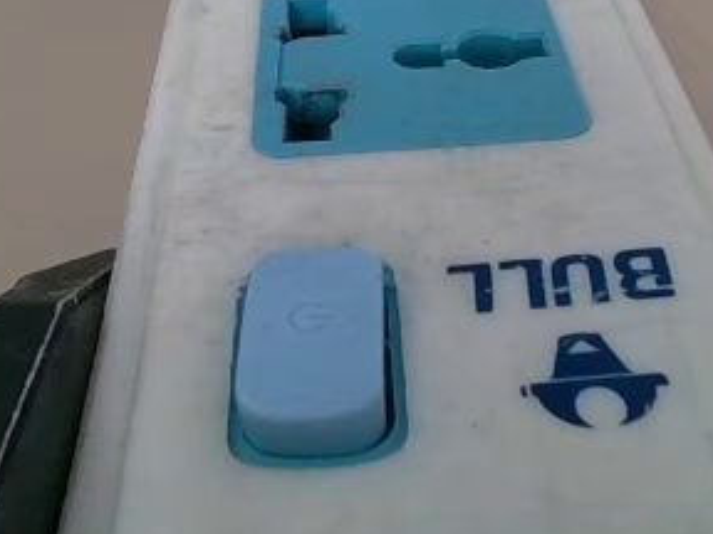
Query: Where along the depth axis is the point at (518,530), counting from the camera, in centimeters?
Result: It's roughly 6.3cm from the lens.
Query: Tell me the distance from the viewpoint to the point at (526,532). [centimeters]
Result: I'd estimate 6.3cm.
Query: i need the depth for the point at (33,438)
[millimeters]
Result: Depth: 66mm.
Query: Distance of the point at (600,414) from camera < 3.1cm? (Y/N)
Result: N.
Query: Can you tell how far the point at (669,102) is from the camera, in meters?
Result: The camera is 0.092m from the point at (669,102).
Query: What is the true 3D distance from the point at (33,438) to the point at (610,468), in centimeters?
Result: It comes to 3.8cm.
